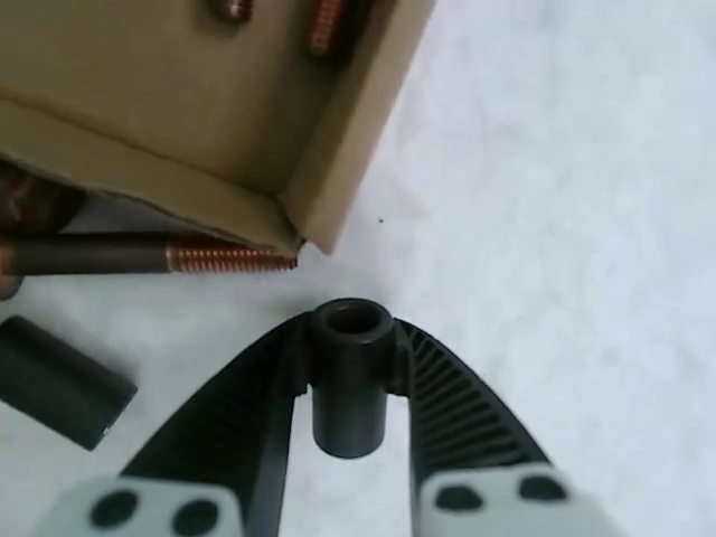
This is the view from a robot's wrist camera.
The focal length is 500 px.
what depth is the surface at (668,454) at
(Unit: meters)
0.160 meters
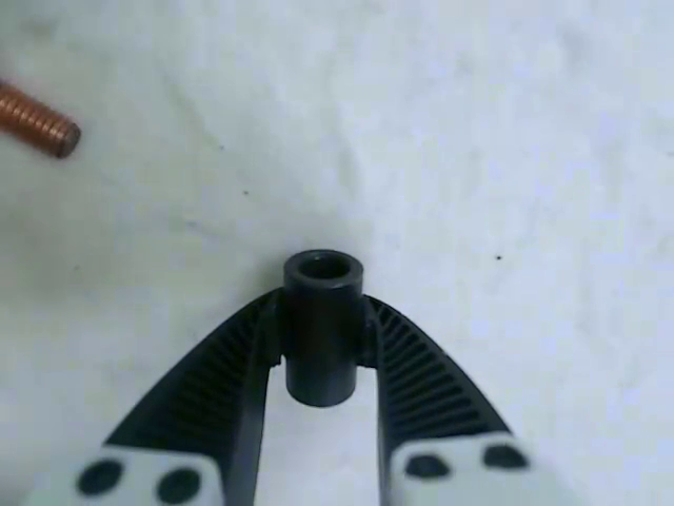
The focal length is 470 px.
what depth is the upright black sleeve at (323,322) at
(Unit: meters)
0.115 meters
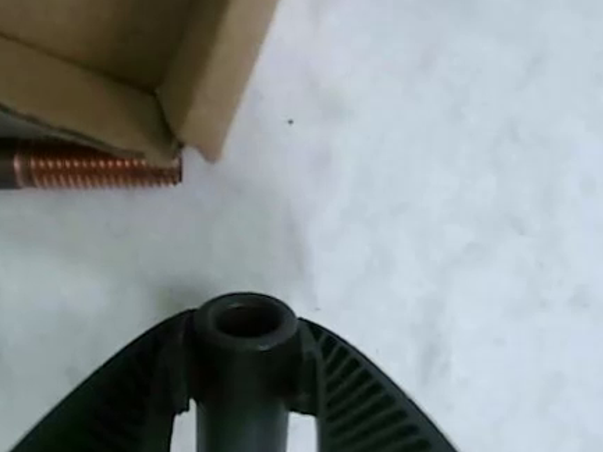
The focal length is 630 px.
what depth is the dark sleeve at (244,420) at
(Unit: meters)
0.116 meters
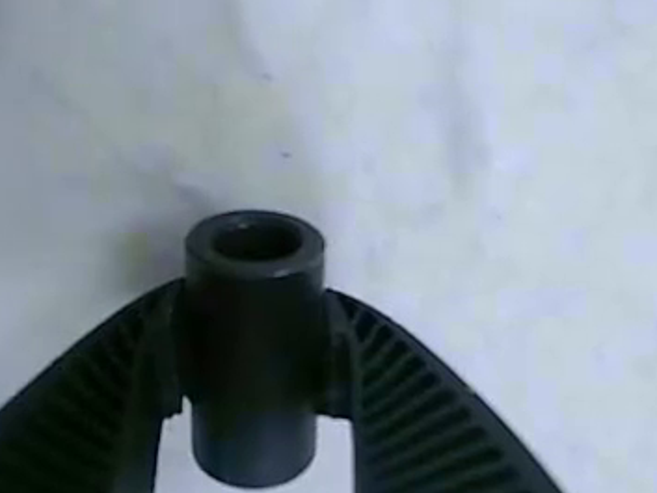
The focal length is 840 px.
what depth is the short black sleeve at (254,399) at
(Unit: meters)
0.119 meters
